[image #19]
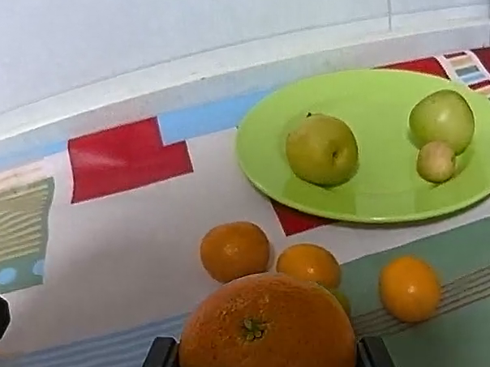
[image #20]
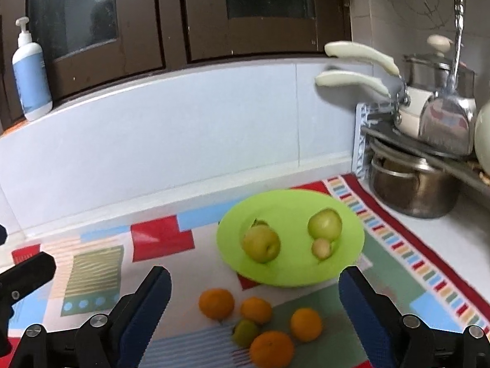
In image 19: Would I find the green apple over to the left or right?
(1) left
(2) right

2

